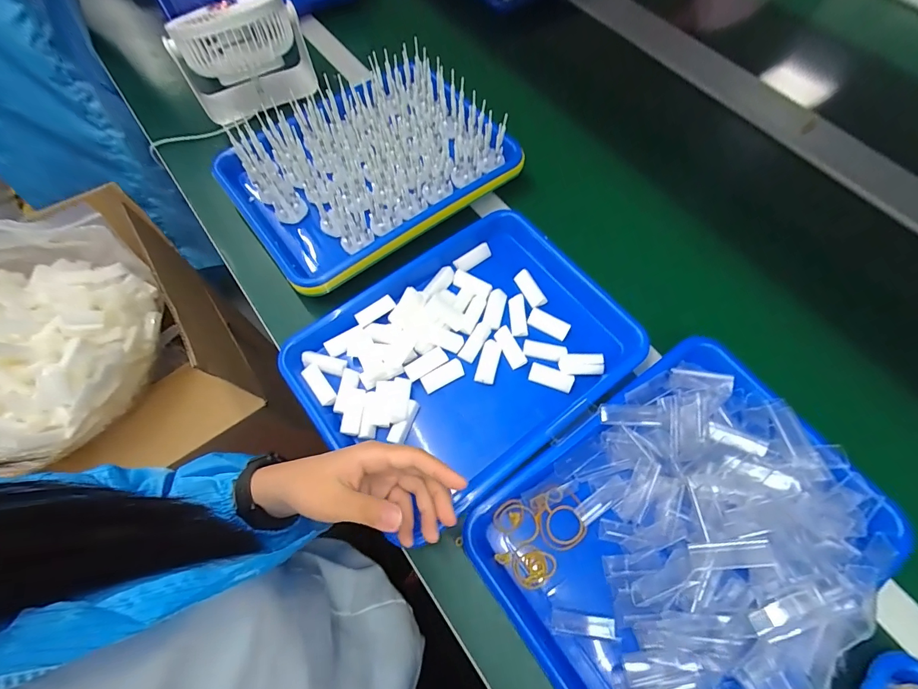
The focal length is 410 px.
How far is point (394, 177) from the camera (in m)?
0.47
